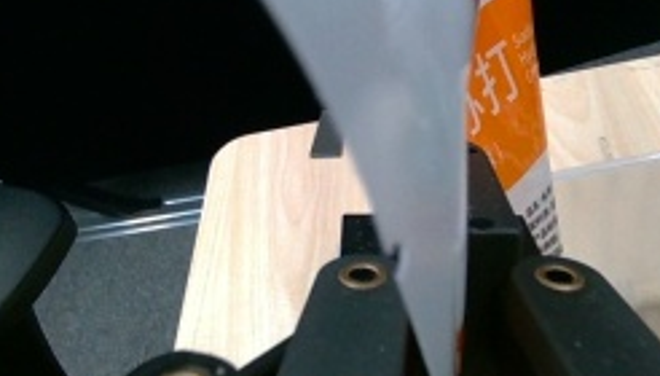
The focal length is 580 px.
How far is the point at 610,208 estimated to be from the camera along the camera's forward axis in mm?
225

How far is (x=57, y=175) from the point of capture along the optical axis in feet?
3.799

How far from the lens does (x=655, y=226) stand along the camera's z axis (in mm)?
233

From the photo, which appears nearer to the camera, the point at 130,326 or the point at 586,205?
the point at 586,205

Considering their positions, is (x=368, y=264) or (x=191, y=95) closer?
(x=368, y=264)

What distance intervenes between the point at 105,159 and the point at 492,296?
1134mm

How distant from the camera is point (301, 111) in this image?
3.340 ft

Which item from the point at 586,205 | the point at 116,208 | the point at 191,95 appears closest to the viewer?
the point at 586,205

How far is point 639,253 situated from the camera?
24.4cm

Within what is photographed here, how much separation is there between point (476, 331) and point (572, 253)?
18.3cm

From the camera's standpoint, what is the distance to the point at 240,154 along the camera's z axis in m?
0.405

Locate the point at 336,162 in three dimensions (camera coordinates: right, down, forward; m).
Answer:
(0.005, -0.017, 0.379)

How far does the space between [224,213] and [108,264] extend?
1.005 m

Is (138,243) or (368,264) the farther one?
(138,243)

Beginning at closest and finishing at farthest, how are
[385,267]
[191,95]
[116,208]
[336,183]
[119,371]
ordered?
[385,267] → [336,183] → [191,95] → [119,371] → [116,208]

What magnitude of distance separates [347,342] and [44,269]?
302 mm

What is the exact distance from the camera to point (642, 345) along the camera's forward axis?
5.9 cm

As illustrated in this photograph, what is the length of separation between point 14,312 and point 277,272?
13.3cm

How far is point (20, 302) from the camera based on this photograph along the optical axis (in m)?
0.309

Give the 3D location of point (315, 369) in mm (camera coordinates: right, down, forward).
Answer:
(-1, 18, 59)

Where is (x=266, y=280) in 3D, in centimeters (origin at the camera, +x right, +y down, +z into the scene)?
(-3.5, 5.1, 33.3)

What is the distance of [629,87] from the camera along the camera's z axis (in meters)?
0.358

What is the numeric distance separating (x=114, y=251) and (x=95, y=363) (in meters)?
0.256
